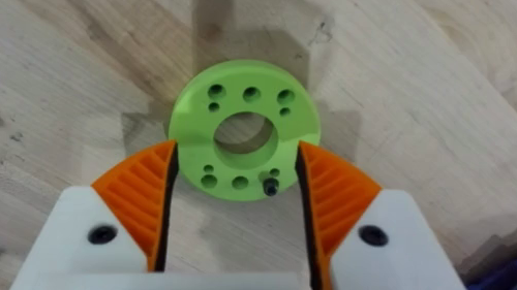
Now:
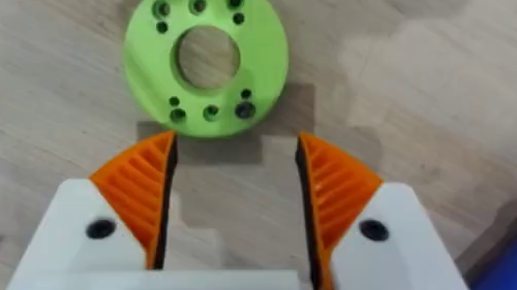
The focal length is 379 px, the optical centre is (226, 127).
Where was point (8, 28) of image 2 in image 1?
[51, 69]
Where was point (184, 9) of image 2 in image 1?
[239, 96]
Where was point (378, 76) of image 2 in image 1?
[381, 165]
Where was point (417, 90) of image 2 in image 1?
[407, 179]
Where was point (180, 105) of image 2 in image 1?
[213, 172]
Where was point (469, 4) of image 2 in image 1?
[468, 121]
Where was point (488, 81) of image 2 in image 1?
[462, 180]
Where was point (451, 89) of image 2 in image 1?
[433, 182]
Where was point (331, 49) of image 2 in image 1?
[349, 138]
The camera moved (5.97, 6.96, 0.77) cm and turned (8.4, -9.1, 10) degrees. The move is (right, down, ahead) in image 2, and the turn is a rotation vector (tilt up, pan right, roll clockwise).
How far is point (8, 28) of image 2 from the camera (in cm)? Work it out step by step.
Match in image 1: (51, 69)
Lens distortion: small
With the camera's turn undone = (51, 69) rotated by (-8.4, 9.1, -10) degrees = (118, 151)
Parallax in y = 151 - 28 = 123 px
Pixels from centre = 151 - 127 = 24 px
Depth = (focal length × move down - pixels from centre × move ahead) / parallax = (379 × 6.96 - 24 × 0.77) / 123 = (2637.84 - 18.48) / 123 = 2619.36 / 123 = 21.3 cm
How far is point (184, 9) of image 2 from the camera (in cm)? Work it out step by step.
Match in image 1: (239, 96)
Lens distortion: small
With the camera's turn undone = (239, 96) rotated by (-8.4, 9.1, -10) degrees = (299, 144)
Parallax in y = 144 - 9 = 135 px
Pixels from centre = 144 - 127 = 17 px
Depth = (focal length × move down - pixels from centre × move ahead) / parallax = (379 × 6.96 - 17 × 0.77) / 135 = (2637.84 - 13.09) / 135 = 2624.75 / 135 = 19.4 cm
